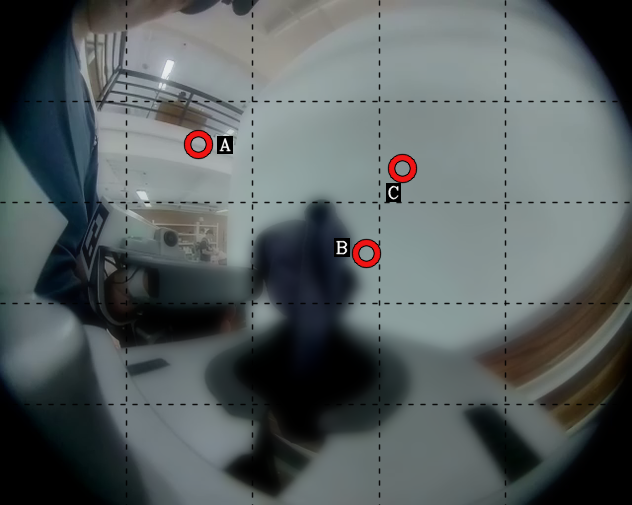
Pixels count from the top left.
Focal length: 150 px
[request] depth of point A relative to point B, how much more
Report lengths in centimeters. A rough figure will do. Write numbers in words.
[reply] One hundred eighteen centimetres
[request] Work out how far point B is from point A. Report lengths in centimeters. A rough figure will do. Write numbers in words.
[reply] Two hundred fifty-six centimetres
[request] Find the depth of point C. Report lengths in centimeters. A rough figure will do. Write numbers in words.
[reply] Twenty-four centimetres
